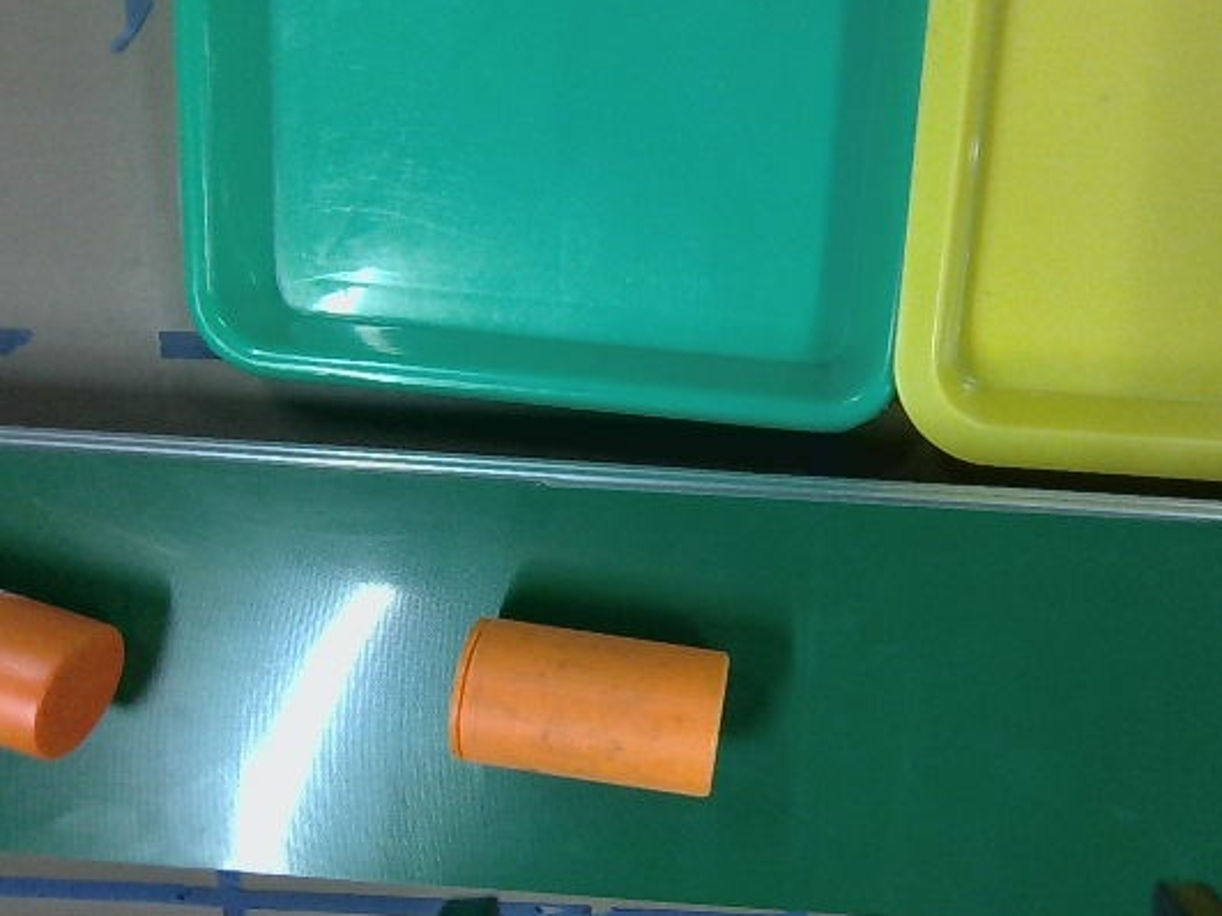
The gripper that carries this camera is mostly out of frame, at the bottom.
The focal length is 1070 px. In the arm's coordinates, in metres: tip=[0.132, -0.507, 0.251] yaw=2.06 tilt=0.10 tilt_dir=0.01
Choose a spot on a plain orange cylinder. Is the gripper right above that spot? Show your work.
Plain orange cylinder: at (569, 703)
Spot straight below the gripper: (806, 594)
Gap right in the picture: about -0.070 m
Gap up in the picture: about -0.024 m
Picture right, in the arm's axes = (cos(yaw), sin(yaw)) = (cos(2.06), sin(2.06)) = (-0.470, 0.883)
Picture up, in the arm's axes = (-sin(yaw), cos(yaw)) = (-0.883, -0.470)
Move = gap right * picture right + gap up * picture up = -0.070 * (-0.470, 0.883) + (-0.024) * (-0.883, -0.470) = (0.054, -0.051) m
New position = tip + move = (0.132, -0.507) + (0.054, -0.051) = (0.186, -0.558) m
Distance to move = sqrt(0.054^2 + (-0.051)^2) = 0.074 m
Lined up (within 0.02 m)? 0.074 >= 0.02, so no
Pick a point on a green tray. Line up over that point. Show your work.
Green tray: at (555, 189)
Spot straight below the gripper: (806, 594)
Gap right in the picture: about -0.086 m
Gap up in the picture: about 0.133 m
Picture right, in the arm's axes = (cos(yaw), sin(yaw)) = (cos(2.06), sin(2.06)) = (-0.470, 0.883)
Picture up, in the arm's axes = (-sin(yaw), cos(yaw)) = (-0.883, -0.470)
Move = gap right * picture right + gap up * picture up = -0.086 * (-0.470, 0.883) + 0.133 * (-0.883, -0.470) = (-0.077, -0.138) m
New position = tip + move = (0.132, -0.507) + (-0.077, -0.138) = (0.055, -0.645) m
Distance to move = sqrt((-0.077)^2 + (-0.138)^2) = 0.158 m
Lined up already (within 0.02 m)? 0.158 >= 0.02, so no
